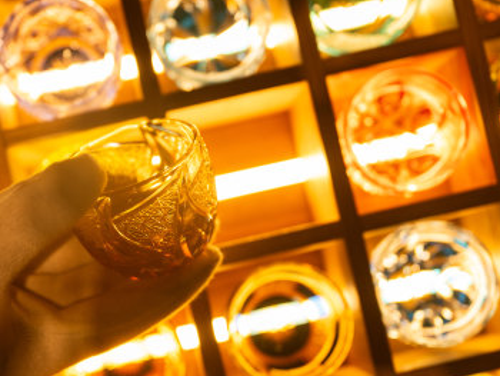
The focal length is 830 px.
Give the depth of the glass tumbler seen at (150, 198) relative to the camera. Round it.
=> Around 0.33 metres.
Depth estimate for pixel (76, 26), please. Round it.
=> Around 0.46 metres.
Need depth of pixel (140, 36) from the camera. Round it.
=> Around 0.44 metres.
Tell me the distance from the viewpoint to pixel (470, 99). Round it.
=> Around 0.46 metres.
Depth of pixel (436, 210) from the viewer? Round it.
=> Around 0.45 metres.
